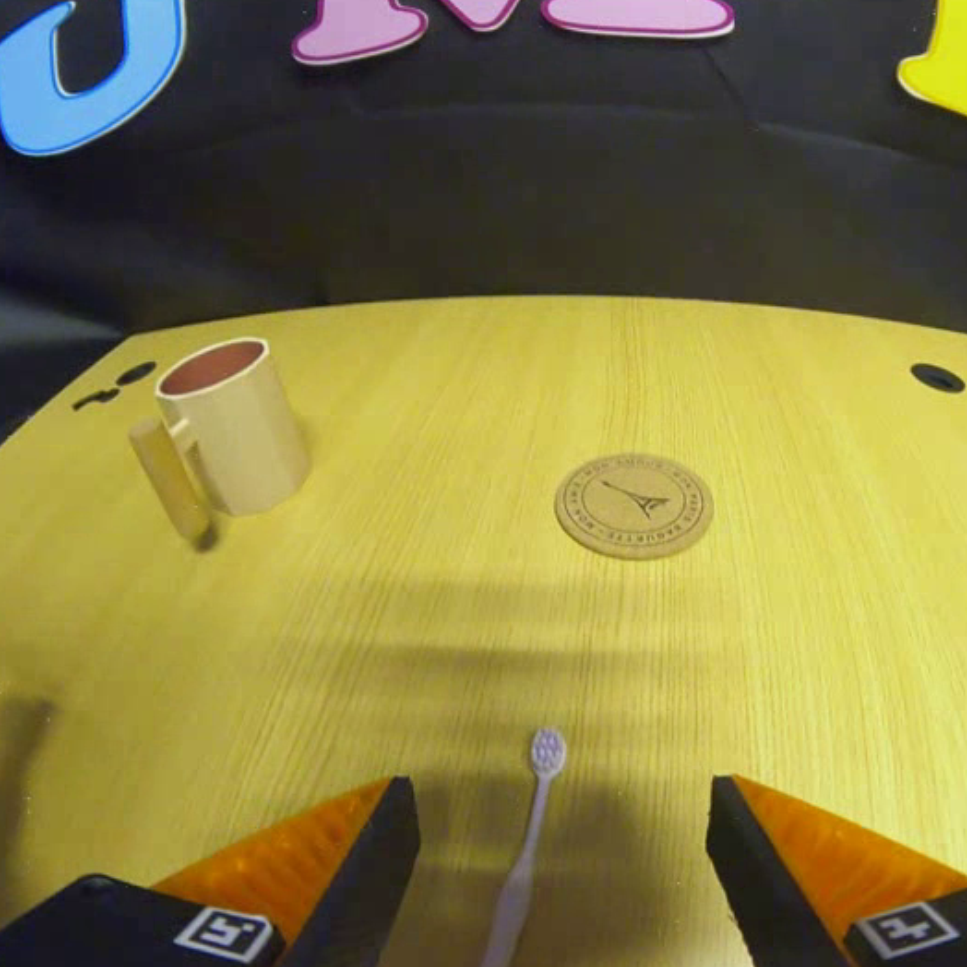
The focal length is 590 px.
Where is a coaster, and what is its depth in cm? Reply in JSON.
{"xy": [633, 506], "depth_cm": 33.3}
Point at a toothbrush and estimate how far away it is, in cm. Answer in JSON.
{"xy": [504, 916], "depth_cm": 17.4}
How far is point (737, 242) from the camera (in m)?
0.480
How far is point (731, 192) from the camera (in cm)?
43.3
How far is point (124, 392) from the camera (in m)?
0.499
